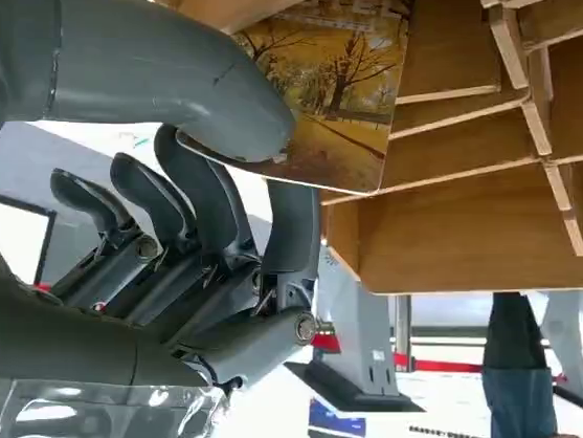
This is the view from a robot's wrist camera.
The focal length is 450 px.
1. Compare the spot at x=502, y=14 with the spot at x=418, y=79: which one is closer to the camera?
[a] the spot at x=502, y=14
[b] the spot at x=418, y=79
[a] the spot at x=502, y=14
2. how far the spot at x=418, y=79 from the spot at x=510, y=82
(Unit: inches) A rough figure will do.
1in.
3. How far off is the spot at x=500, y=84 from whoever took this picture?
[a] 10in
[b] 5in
[b] 5in
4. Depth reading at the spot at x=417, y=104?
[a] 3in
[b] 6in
[b] 6in
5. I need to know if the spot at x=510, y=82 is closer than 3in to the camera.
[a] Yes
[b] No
[b] No
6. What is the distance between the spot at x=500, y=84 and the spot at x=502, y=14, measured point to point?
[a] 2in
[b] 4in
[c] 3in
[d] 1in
[d] 1in
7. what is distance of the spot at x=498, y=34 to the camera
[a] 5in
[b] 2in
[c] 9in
[a] 5in
